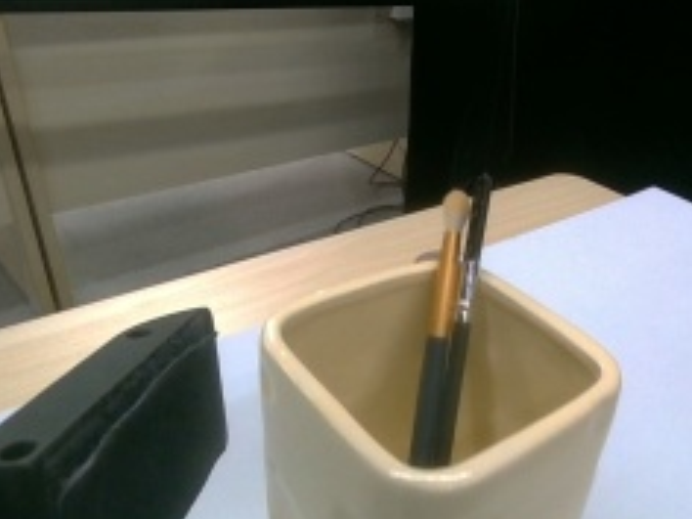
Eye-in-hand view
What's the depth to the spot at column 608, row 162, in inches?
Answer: 50.2 inches
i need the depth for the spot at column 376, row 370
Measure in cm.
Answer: 22.0 centimetres
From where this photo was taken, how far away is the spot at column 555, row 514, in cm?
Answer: 17.0 centimetres
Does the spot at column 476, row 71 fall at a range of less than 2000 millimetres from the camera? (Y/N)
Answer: Y
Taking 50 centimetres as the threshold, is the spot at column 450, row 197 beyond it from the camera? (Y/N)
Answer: N
